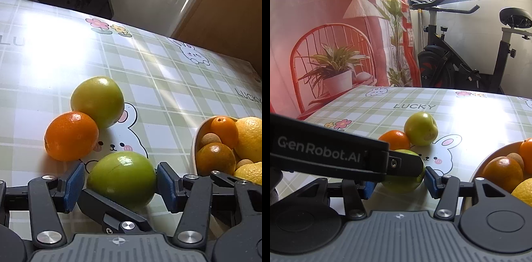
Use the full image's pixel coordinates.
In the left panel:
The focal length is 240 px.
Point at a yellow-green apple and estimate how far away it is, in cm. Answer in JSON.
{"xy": [98, 101], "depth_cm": 19.1}
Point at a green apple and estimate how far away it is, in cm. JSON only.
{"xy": [120, 179], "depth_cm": 13.4}
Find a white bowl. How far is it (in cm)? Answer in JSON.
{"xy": [195, 147], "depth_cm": 21.6}
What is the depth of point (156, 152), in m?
0.231
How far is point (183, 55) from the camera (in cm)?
42.5
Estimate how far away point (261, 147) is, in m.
0.239
